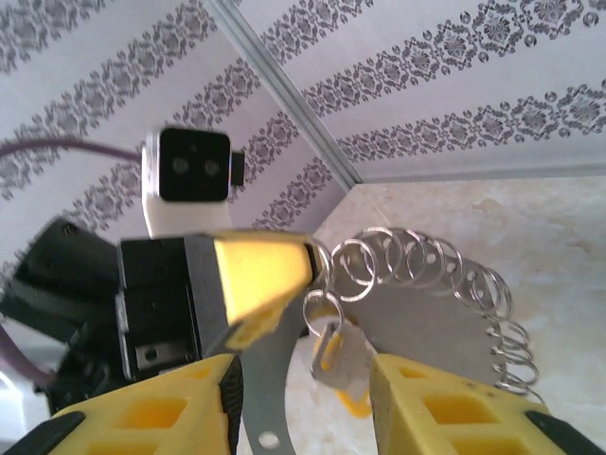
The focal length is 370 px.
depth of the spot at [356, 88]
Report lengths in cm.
68.6
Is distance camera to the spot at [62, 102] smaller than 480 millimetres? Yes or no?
no
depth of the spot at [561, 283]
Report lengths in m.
0.386
